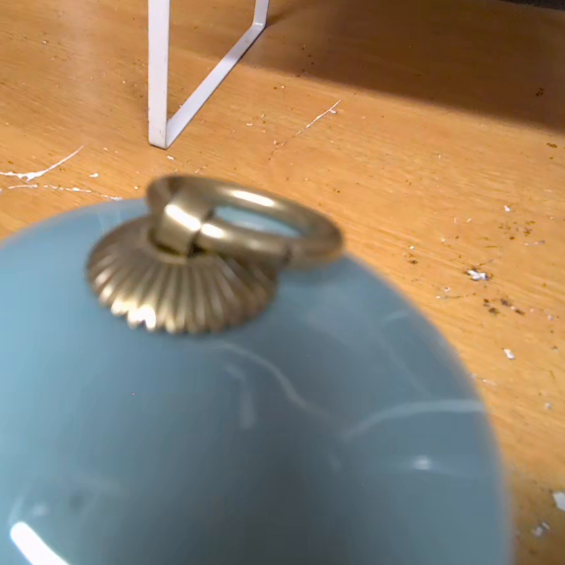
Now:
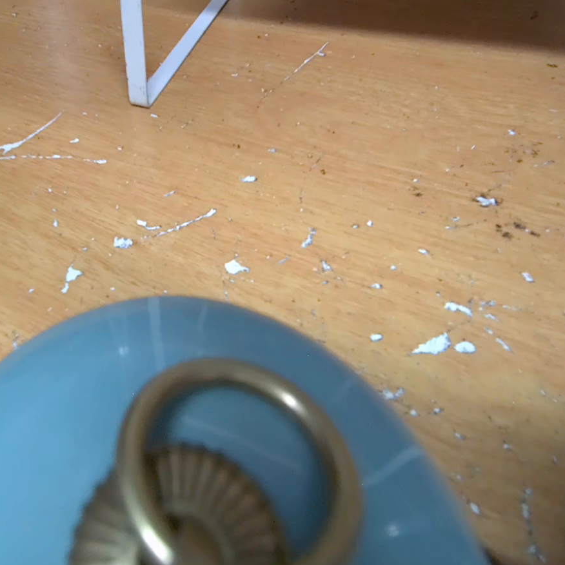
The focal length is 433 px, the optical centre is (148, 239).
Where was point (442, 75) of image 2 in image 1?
[446, 145]
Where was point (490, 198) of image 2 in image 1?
[481, 273]
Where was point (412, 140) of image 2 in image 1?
[412, 207]
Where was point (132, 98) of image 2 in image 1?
[151, 138]
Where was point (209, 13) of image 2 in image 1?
[230, 59]
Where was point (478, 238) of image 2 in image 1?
[466, 310]
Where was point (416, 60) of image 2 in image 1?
[423, 127]
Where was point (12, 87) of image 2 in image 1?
[38, 115]
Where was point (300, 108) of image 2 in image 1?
[309, 165]
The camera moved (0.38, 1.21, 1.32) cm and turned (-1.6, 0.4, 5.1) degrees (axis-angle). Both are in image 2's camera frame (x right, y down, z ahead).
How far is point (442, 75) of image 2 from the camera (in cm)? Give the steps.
Same point in image 1: (446, 145)
Lens distortion: small, but non-square pixels can throw off triangulation
Depth ≈ 25.9 cm
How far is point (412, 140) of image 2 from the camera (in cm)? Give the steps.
Same point in image 1: (412, 207)
Lens distortion: small, but non-square pixels can throw off triangulation
Depth ≈ 22.2 cm
